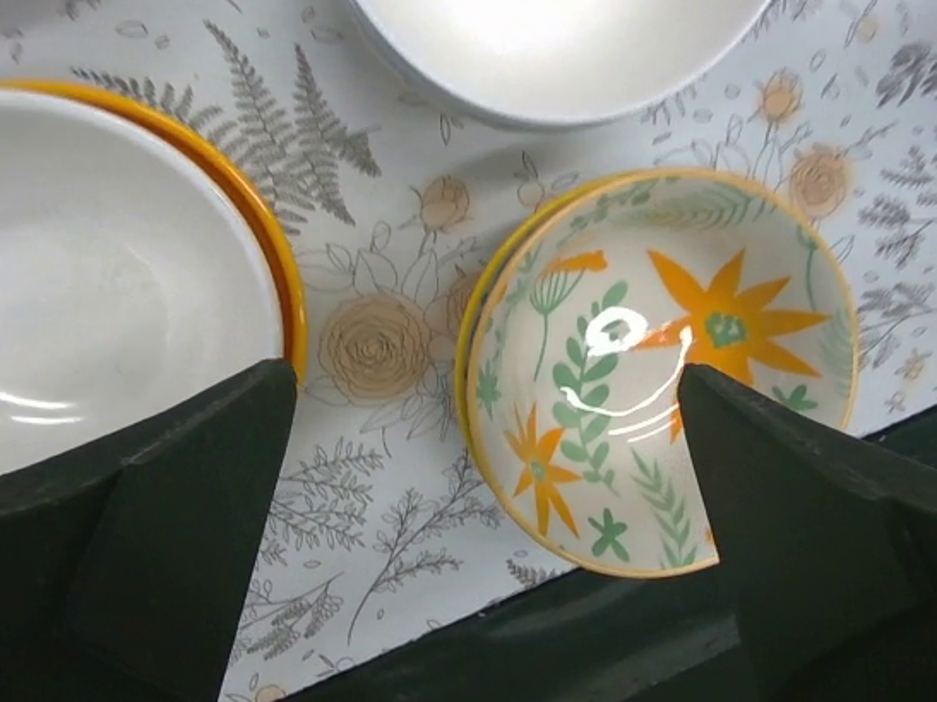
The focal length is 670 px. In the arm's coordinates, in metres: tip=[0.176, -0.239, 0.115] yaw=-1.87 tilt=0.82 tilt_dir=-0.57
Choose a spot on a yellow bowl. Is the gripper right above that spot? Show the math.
Yellow bowl: pixel (184, 137)
Spot straight below the gripper: (417, 322)
Offset right in the picture ≈ -0.068 m
Offset up in the picture ≈ 0.057 m
Picture right, in the arm's axes = (cos(yaw), sin(yaw)) = (cos(-1.87), sin(-1.87)) = (-0.295, -0.956)
Picture up, in the arm's axes = (-sin(yaw), cos(yaw)) = (0.956, -0.295)
Move = offset right × picture right + offset up × picture up = -0.068 × (-0.295, -0.956) + 0.057 × (0.956, -0.295) = (0.075, 0.048) m
Target = tip + move = (0.176, -0.239) + (0.075, 0.048) = (0.251, -0.191) m
Distance to move = √(0.075² + 0.048²) = 0.089 m
Lined up (within 0.02 m)? 0.089 ≥ 0.02, so no
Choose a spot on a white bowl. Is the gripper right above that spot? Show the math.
White bowl: pixel (561, 4)
Spot straight below the gripper: (417, 322)
Offset right in the picture ≈ 0.038 m
Offset up in the picture ≈ 0.102 m
Picture right, in the arm's axes = (cos(yaw), sin(yaw)) = (cos(-1.87), sin(-1.87)) = (-0.295, -0.956)
Picture up, in the arm's axes = (-sin(yaw), cos(yaw)) = (0.956, -0.295)
Move = offset right × picture right + offset up × picture up = 0.038 × (-0.295, -0.956) + 0.102 × (0.956, -0.295) = (0.086, -0.066) m
Target = tip + move = (0.176, -0.239) + (0.086, -0.066) = (0.262, -0.305) m
Distance to move = √(0.086² + (-0.066)²) = 0.108 m
Lined up (within 0.02 m)? 0.108 ≥ 0.02, so no
